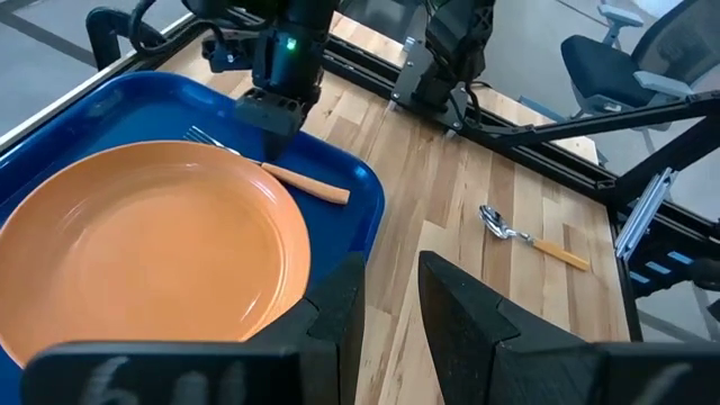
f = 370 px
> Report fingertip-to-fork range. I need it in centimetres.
34.4 cm.
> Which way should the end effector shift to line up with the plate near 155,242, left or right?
Left.
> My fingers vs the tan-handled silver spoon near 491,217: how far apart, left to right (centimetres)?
17.0 cm right.
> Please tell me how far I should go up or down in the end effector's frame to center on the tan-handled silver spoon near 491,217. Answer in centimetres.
13.5 cm down.
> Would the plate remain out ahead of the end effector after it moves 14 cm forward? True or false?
True.
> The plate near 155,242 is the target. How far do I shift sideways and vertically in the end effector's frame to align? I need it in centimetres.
21.3 cm left / 9.8 cm down.
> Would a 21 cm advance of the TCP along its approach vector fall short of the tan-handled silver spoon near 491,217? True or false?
True.
